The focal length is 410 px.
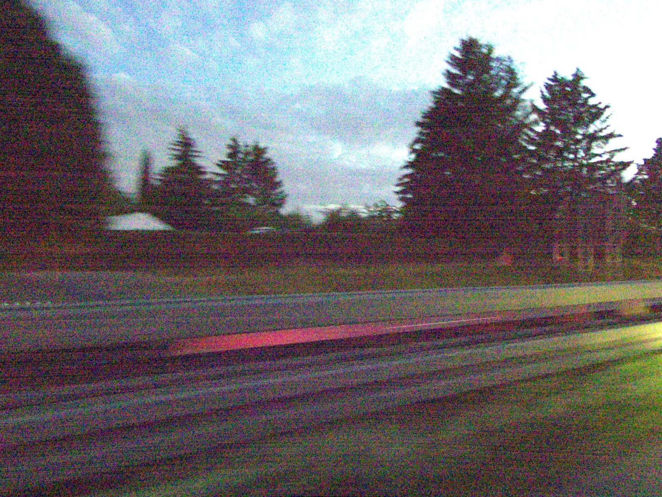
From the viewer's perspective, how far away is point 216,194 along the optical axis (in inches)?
1303

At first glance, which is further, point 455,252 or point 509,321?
point 455,252

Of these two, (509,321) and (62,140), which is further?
(62,140)

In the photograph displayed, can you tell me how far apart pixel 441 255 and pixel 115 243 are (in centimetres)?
2133

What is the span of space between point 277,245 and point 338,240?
4.14 meters

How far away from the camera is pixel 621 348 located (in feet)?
13.9

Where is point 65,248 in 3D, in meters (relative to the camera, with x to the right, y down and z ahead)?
(-11.48, -0.01, 17.82)

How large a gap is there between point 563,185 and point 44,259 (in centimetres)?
4124

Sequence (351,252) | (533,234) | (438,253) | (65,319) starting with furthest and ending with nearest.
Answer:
(533,234), (438,253), (351,252), (65,319)

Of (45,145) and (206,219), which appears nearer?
(45,145)

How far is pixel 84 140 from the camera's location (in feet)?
54.6

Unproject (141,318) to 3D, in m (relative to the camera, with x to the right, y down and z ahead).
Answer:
(-2.34, 0.83, 5.05)

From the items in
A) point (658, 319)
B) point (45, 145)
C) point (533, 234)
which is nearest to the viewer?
point (658, 319)

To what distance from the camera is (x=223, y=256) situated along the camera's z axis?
21463 mm

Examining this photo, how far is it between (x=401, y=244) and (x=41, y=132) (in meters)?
20.4

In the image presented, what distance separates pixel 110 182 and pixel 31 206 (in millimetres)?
3434

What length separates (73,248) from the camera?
18.0 m

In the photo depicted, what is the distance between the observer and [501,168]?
32.1 metres

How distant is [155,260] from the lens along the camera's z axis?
1978 centimetres

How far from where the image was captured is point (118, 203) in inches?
1381

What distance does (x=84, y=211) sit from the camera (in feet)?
57.5

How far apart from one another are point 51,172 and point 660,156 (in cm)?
5114

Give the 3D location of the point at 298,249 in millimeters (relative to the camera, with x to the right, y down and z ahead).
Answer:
(-1858, 39, 23791)
